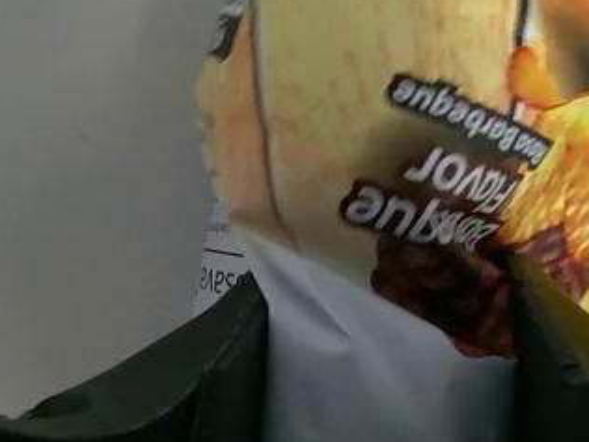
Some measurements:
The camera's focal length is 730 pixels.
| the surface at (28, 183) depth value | 0.17m |
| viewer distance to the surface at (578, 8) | 0.11m |
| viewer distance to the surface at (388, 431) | 0.11m |
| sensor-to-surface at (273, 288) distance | 0.12m |
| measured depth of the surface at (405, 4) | 0.10m |
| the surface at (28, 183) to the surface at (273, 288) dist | 0.08m |
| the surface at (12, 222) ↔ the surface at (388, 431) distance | 0.10m |
